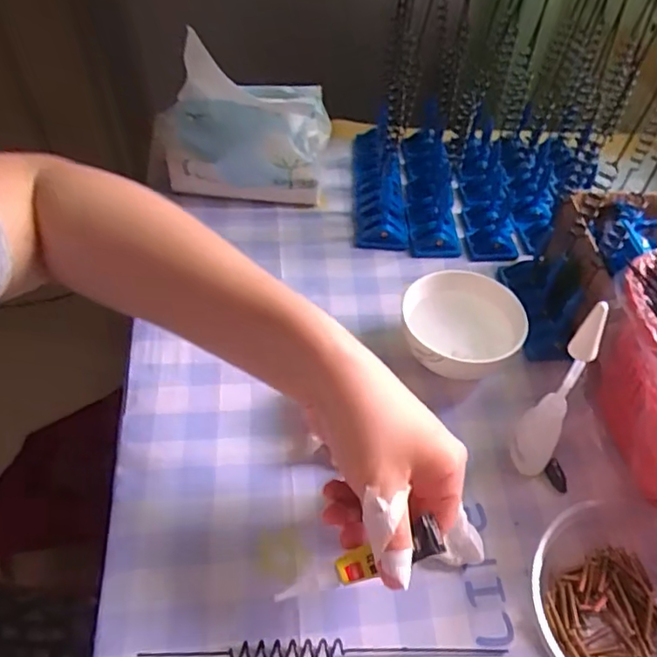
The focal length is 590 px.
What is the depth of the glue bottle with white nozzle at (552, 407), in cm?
34.4
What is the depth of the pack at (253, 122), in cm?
51.3
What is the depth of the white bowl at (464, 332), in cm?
43.3
